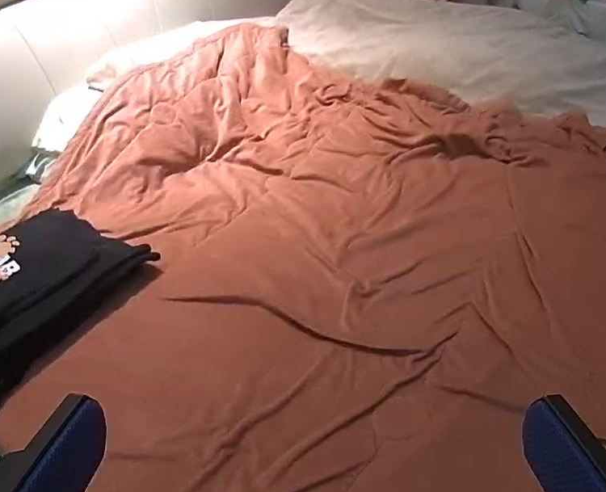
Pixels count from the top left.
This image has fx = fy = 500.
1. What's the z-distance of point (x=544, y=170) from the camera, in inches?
Point (x=544, y=170) sits about 26.1 in away.
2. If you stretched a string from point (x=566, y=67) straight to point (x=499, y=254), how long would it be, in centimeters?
Around 66.6 cm.
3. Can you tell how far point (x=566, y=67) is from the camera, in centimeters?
I'd estimate 96.2 cm.
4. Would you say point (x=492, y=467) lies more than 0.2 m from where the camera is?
yes
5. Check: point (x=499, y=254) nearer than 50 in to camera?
yes
